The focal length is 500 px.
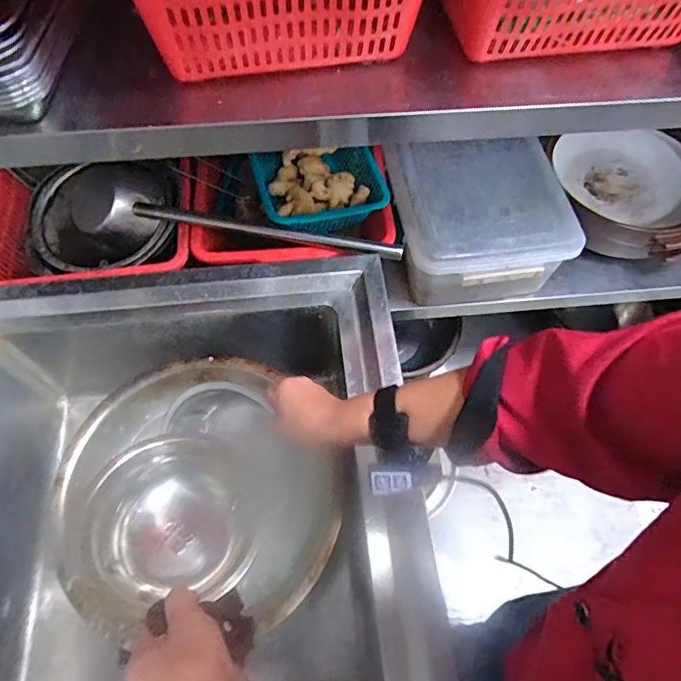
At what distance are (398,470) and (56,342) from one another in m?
0.589

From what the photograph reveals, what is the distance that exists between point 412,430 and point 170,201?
644mm

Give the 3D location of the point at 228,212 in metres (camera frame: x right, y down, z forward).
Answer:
(-0.208, -0.239, 0.931)

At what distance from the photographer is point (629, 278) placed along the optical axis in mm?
1020

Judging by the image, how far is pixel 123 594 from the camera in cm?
69.4

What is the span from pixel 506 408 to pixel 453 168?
60.9 cm

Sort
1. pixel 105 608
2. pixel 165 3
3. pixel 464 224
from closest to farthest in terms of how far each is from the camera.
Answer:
1. pixel 165 3
2. pixel 105 608
3. pixel 464 224

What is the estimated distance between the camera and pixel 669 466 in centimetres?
34.2

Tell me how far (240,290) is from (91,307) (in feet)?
0.731

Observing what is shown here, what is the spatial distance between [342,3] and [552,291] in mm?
701

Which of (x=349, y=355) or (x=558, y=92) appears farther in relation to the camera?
(x=349, y=355)

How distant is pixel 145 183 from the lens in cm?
86.3

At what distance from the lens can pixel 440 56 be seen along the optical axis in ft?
1.989

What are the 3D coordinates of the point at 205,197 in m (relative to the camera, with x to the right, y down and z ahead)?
(-0.247, -0.262, 0.912)

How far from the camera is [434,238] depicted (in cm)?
83.2

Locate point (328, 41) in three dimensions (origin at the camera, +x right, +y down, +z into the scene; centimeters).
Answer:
(-1.4, -33.3, 55.3)

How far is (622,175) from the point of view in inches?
42.14

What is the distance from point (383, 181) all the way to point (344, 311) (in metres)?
0.279

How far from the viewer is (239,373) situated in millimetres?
786

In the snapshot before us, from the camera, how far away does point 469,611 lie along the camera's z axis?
1.274 metres

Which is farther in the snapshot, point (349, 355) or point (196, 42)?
point (349, 355)

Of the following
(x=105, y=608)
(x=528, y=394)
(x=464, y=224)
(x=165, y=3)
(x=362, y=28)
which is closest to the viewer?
(x=528, y=394)

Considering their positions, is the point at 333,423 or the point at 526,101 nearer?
the point at 333,423
